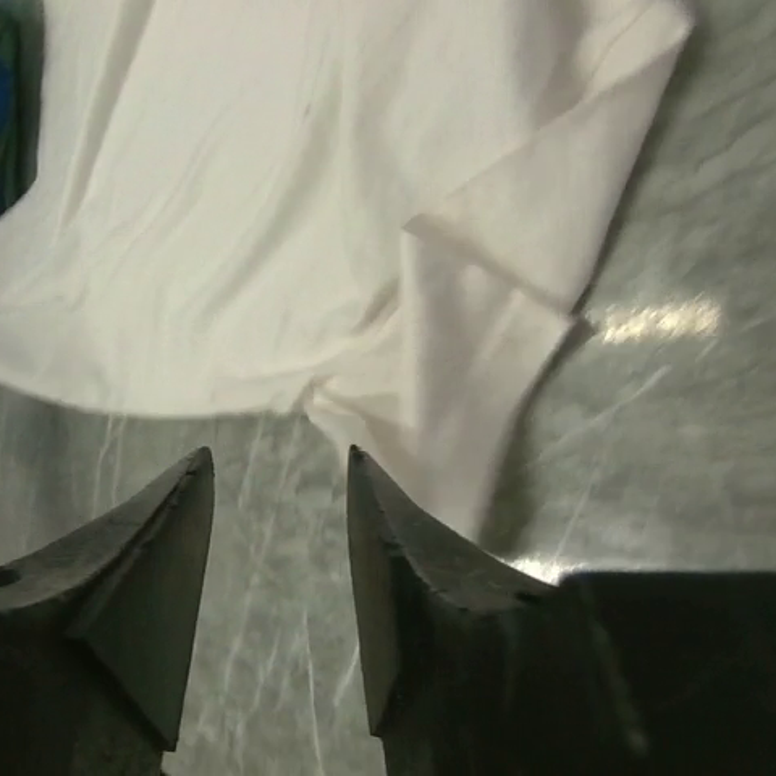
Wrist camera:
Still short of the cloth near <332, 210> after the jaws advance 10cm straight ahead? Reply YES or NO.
YES.

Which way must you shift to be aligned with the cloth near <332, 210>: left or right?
Right.

